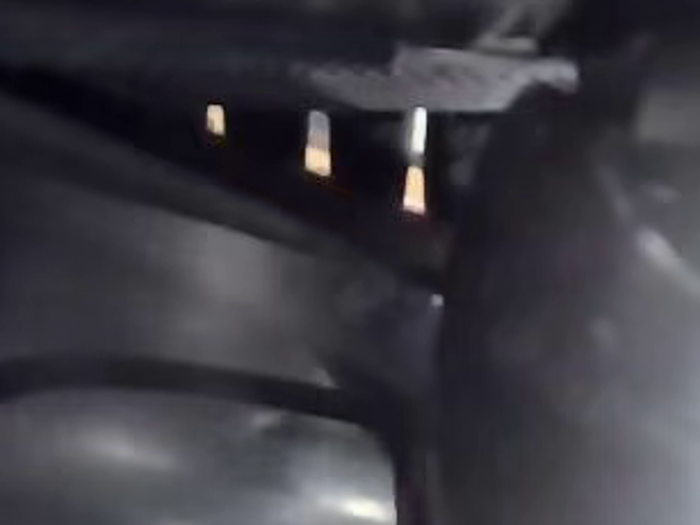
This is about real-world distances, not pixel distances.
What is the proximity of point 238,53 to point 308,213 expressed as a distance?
0.084 feet

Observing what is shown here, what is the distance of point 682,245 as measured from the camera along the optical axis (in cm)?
4.9

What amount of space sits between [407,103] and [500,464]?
0.04 metres

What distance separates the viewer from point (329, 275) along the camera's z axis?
79mm

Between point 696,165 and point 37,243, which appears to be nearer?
point 696,165

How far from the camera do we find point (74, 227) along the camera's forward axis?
7.8 cm

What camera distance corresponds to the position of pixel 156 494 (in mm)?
89

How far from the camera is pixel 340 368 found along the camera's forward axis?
84 millimetres

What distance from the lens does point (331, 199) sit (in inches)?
3.10

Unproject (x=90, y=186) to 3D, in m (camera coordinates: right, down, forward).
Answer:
(-0.030, -0.009, 0.076)

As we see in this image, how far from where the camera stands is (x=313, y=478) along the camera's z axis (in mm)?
88

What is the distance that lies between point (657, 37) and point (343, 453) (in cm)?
5.9

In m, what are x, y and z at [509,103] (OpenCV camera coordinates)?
(0.015, -0.015, 0.065)

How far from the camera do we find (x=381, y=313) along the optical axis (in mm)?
80

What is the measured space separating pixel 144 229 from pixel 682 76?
0.06m

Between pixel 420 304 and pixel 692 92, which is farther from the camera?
pixel 420 304

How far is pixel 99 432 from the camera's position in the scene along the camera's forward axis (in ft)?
0.29

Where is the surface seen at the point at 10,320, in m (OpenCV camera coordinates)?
(-0.042, 0.007, 0.082)

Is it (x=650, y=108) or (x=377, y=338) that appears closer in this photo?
(x=650, y=108)

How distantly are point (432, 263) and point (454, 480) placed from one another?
0.02 meters

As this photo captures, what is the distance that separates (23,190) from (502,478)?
0.197 ft
